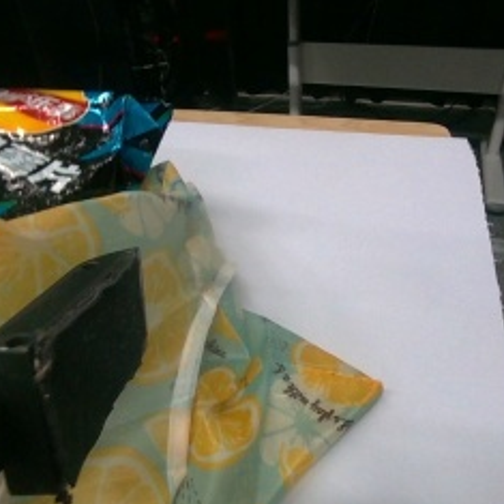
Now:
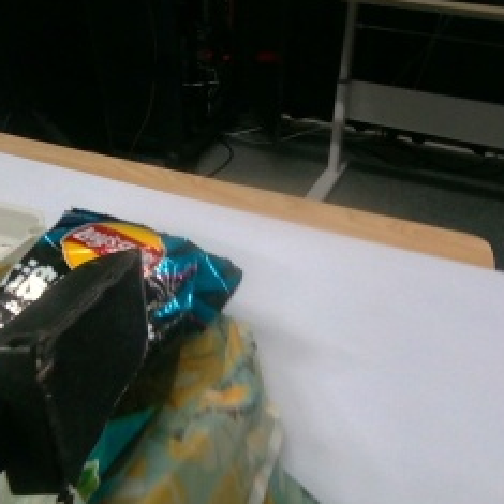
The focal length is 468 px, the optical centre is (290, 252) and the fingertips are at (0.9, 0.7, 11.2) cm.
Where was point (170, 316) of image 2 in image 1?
[97, 158]
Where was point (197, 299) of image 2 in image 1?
[127, 145]
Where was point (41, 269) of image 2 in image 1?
out of view
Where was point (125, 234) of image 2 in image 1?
[44, 92]
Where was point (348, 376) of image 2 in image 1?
[308, 232]
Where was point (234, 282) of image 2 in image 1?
[166, 119]
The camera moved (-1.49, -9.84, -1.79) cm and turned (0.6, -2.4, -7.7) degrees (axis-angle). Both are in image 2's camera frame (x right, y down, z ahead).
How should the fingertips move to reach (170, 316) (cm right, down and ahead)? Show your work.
Match in image 1: (97, 158)
Lens distortion: small
Corrected for the turn = (97, 158) rotated by (-0.6, 2.4, 7.7) degrees = (134, 141)
Disparity in y = 141 − 316 = -175 px
Pixels from centre = 141 − 252 = -111 px
Depth = (focal length × move down − pixels from centre × move ahead) ÷ disparity = (468 × (-9.84) − (-111) × (-1.79)) ÷ (-175) = (-4605.12 − 198.69) ÷ (-175) = -4803.81 ÷ (-175) = 27.5 cm
Right of the camera = (x − centre x) × depth ÷ focal length = (170 − 290) × 27.5 ÷ 468 = -7.1 cm
Down from the camera = (y − centre y) × depth ÷ focal length = (316 − 252) × 27.5 ÷ 468 = 3.8 cm
From the fingertips = (right, down, depth) − fingertips = (-7.1, 3.8, 27.5) − (0.9, 0.7, 11.2) = (-8.0, 3.1, 16.3) cm
Between the fingers? no
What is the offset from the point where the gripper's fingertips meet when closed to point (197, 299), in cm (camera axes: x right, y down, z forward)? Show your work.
Match in image 1: (127, 145)
Lens distortion: small
Corrected for the turn = (127, 145) rotated by (-0.6, 2.4, 7.7) degrees = (164, 132)
Disparity in y = 132 − 299 = -167 px
Pixels from centre = 132 − 252 = -120 px
Depth = (focal length × move down − pixels from centre × move ahead) ÷ disparity = (468 × (-9.84) − (-120) × (-1.79)) ÷ (-167) = (-4605.12 − 214.8) ÷ (-167) = -4819.92 ÷ (-167) = 28.9 cm
Right of the camera = (x − centre x) × depth ÷ focal length = (197 − 290) × 28.9 ÷ 468 = -5.7 cm
Down from the camera = (y − centre y) × depth ÷ focal length = (299 − 252) × 28.9 ÷ 468 = 2.9 cm
From the fingertips = (right, down, depth) − fingertips = (-5.7, 2.9, 28.9) − (0.9, 0.7, 11.2) = (-6.6, 2.2, 17.7) cm
Between the fingers? no
